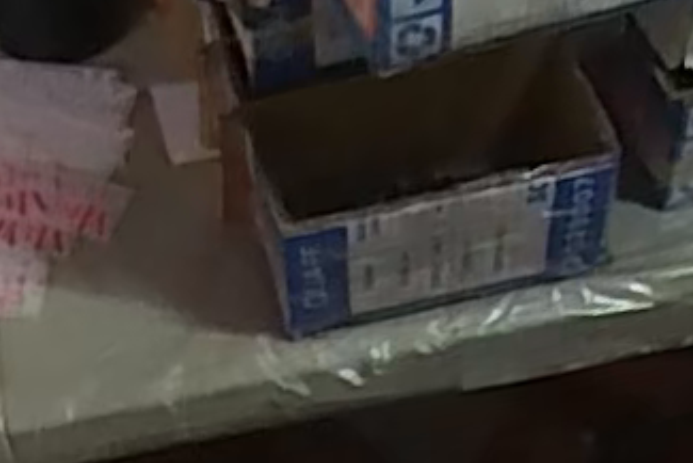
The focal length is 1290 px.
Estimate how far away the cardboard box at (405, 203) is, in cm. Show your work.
Opposite edges: (255, 220), (615, 134)
Real size ≈ 17.1 cm
Size in pixels = √((615 - 255)² + (220 - 134)²) = 370 px
Depth = focal length × real size / size in pixels = 1290 × 17.1 / 370 = 59.6 cm
